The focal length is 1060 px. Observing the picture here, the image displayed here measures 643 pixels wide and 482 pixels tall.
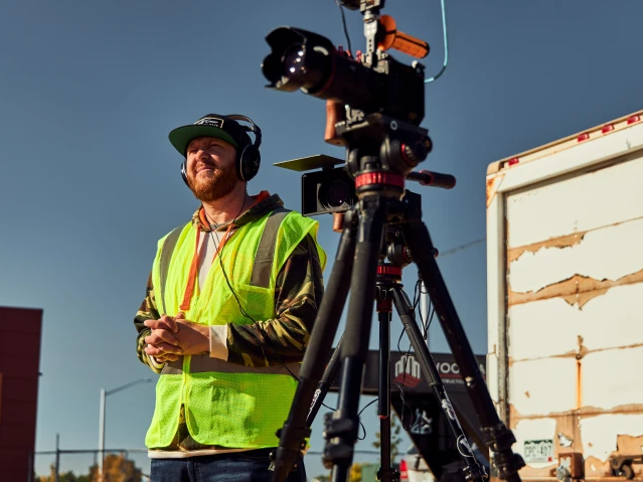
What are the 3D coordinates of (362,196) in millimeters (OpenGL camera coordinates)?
(117, 126, -3017)

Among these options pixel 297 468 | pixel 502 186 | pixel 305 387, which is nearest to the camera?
pixel 305 387

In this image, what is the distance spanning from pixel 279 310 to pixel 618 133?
3.61 m

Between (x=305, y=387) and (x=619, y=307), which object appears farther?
(x=619, y=307)

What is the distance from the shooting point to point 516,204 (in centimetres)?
753

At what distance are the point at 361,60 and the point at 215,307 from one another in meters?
1.18

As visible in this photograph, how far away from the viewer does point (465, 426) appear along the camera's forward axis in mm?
15286

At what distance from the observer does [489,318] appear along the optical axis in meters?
7.62

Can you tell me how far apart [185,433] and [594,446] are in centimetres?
360

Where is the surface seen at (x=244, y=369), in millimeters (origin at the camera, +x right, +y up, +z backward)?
(-279, -464, -3838)

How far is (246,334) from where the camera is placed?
3750 millimetres

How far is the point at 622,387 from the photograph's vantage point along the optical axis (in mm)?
6415

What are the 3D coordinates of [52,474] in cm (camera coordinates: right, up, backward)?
(-646, -561, -2560)

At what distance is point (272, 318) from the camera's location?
155 inches

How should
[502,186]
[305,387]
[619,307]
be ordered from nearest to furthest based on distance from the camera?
1. [305,387]
2. [619,307]
3. [502,186]

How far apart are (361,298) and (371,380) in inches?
639

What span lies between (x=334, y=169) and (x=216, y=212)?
0.51m

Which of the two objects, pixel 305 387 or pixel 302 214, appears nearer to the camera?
pixel 305 387

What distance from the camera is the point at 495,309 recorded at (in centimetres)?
753

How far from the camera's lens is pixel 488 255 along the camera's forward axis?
763cm

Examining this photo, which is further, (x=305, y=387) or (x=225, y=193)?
(x=225, y=193)

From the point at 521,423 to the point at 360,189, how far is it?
465cm

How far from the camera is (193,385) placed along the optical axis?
3.85 m
